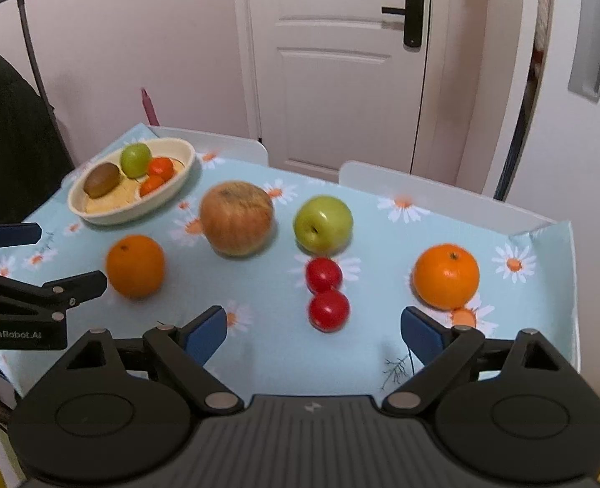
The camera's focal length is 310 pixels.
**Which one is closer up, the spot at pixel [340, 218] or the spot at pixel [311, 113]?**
the spot at pixel [340, 218]

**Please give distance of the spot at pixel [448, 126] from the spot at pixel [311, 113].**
23.2 inches

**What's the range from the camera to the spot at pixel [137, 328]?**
9.5 inches

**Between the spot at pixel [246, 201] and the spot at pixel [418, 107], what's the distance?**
40.6 inches

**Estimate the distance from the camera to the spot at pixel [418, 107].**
41.0 inches

